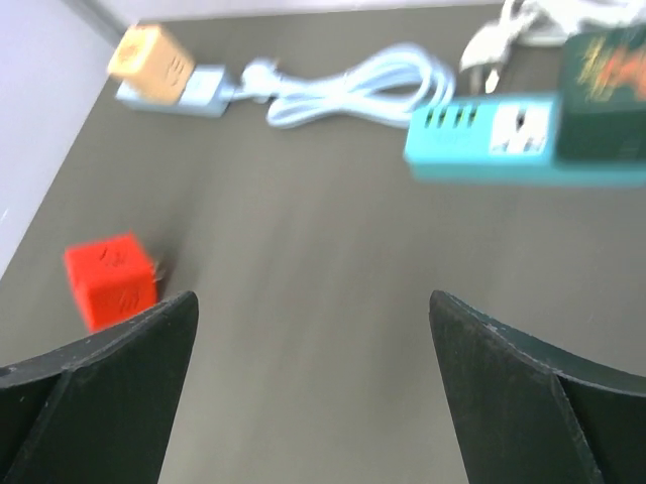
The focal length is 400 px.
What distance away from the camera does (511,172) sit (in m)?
0.279

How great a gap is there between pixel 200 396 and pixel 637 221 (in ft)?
1.153

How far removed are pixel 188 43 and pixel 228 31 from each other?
0.067 metres

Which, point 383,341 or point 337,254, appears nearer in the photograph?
point 383,341

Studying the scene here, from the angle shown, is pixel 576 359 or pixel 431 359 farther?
pixel 431 359

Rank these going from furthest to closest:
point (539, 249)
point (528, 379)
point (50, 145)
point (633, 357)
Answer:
point (50, 145) > point (539, 249) > point (633, 357) > point (528, 379)

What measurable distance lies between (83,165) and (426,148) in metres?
0.470

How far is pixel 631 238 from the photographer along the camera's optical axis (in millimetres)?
247

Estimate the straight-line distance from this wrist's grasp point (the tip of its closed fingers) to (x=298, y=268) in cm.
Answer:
19.3

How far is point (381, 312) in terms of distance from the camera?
29.9cm

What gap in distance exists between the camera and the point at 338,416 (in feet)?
0.941

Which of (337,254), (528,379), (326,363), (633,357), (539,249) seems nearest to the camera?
(528,379)

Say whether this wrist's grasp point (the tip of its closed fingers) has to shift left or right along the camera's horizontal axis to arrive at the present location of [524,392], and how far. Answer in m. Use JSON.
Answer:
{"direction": "right", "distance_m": 0.046}

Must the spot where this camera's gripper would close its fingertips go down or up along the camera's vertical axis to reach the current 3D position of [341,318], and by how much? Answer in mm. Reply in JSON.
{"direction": "down", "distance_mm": 37}

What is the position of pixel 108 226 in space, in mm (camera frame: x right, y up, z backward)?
(-256, 23, -469)

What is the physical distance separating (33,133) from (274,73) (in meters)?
0.411

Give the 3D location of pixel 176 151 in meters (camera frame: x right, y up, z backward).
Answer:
(-0.171, 0.109, -0.460)

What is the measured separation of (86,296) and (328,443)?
232mm

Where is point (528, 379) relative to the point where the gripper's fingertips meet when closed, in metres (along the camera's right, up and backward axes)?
(0.046, -0.007, 0.069)

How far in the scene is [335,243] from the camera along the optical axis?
334 mm

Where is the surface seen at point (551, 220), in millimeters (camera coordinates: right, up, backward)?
(157, 17, -270)

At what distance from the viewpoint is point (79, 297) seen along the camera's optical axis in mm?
346

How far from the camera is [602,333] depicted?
0.237m

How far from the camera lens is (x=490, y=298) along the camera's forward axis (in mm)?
270

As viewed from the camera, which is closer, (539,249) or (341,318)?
(539,249)

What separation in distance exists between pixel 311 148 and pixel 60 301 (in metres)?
0.348

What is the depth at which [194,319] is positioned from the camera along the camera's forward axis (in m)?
0.144
